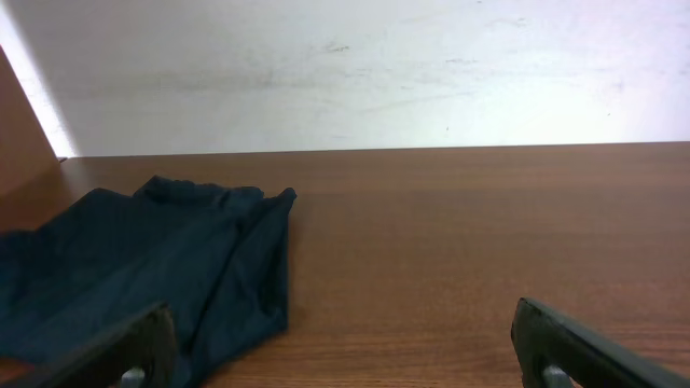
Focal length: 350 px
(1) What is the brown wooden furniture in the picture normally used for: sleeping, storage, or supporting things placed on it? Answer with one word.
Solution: Supporting
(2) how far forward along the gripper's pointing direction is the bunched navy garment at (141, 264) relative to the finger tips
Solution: 17.0 centimeters
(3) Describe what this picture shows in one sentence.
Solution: A crumpled dark blue cloth lies on the left side of a brown wooden surface in front of a scuffed white wall, with the dark tips of a gripper visible at the bottom edge.
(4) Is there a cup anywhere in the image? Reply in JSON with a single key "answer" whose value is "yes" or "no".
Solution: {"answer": "no"}
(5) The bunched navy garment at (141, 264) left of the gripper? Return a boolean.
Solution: true
